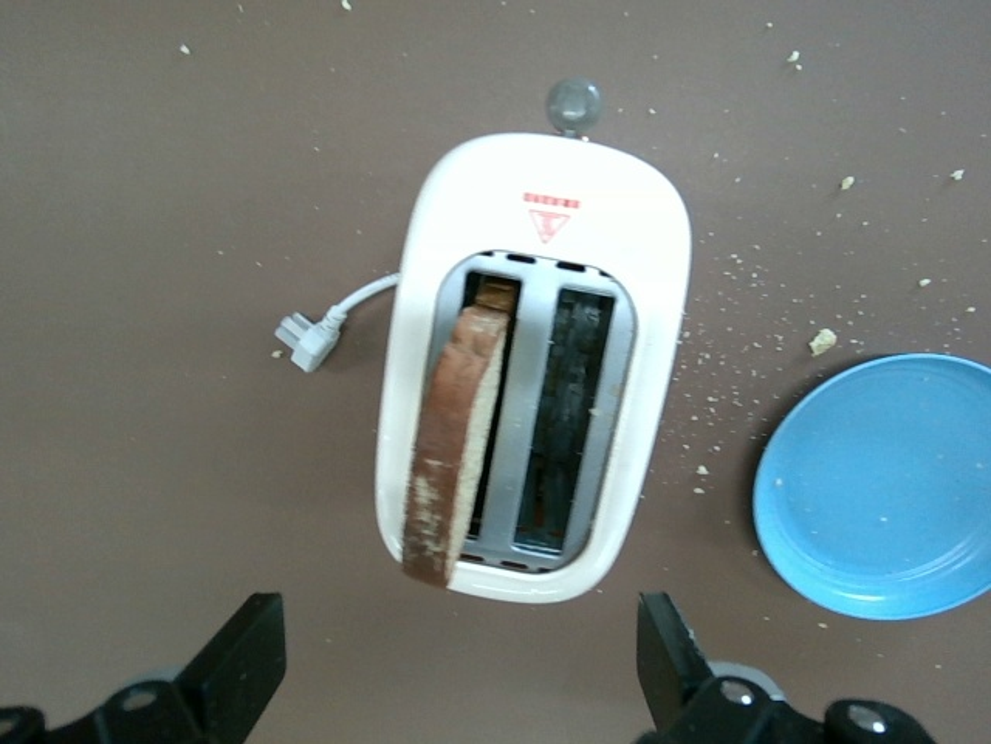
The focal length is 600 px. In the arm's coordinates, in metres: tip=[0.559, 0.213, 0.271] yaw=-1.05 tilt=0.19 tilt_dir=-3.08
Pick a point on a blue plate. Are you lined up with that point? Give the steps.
Blue plate: pixel (872, 489)
Where the gripper would land: (501, 443)
Gap right in the image ~ 0.257 m
Gap up in the image ~ -0.090 m
Image right, in the arm's axes = (cos(yaw), sin(yaw)) = (cos(-1.05), sin(-1.05)) = (0.498, -0.867)
Image up, in the arm's axes = (-sin(yaw), cos(yaw)) = (0.867, 0.498)
Move = gap right * image right + gap up * image up = 0.257 * (0.498, -0.867) + (-0.090) * (0.867, 0.498) = (0.050, -0.268) m
Goal = tip + move = (0.559, 0.213) + (0.050, -0.268) = (0.609, -0.055) m
Distance to move = sqrt(0.050**2 + (-0.268)**2) = 0.273 m
Lined up (within 0.02 m)? 0.273 >= 0.02, so no
